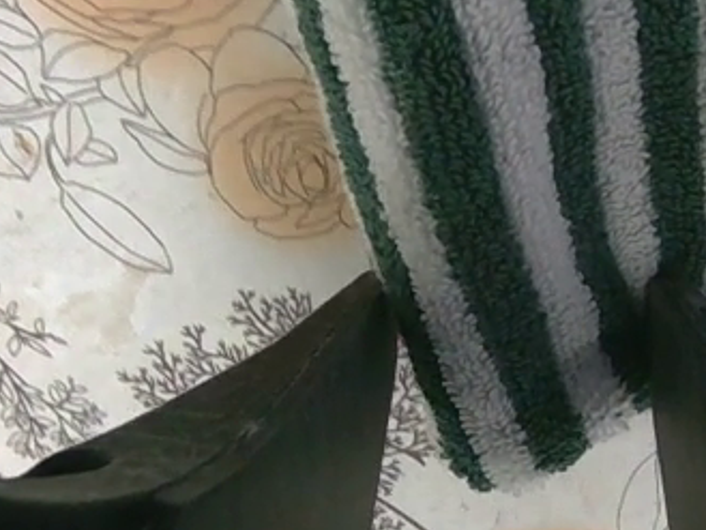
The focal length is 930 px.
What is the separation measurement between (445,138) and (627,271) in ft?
0.122

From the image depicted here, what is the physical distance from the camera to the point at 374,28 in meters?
0.116

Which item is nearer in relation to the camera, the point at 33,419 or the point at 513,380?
the point at 513,380

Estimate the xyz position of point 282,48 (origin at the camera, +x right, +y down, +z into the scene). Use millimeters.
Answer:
(-10, -32, 137)

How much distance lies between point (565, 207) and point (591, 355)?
2.7cm

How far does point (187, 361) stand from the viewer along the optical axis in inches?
6.49

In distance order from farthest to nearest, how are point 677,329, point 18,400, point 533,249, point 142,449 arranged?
point 18,400 → point 533,249 → point 677,329 → point 142,449

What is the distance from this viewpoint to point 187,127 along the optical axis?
0.473 feet

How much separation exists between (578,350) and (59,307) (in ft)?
0.274

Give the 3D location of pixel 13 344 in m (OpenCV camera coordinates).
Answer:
(-0.054, 0.012, 0.165)

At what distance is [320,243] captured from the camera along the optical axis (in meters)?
0.152

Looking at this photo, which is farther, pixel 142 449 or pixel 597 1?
pixel 597 1

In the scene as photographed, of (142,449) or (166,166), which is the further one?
(166,166)

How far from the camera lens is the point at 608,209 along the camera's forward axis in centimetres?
13.2

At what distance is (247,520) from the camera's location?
7.7cm

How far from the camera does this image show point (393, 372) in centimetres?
15.0

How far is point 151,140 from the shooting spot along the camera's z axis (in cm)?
14.6

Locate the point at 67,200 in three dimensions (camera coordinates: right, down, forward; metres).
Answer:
(-0.043, -0.010, 0.152)

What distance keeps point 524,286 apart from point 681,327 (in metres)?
0.029

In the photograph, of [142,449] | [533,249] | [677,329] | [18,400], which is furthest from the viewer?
[18,400]

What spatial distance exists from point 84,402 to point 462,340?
0.069 meters

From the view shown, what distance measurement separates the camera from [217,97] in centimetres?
14.1
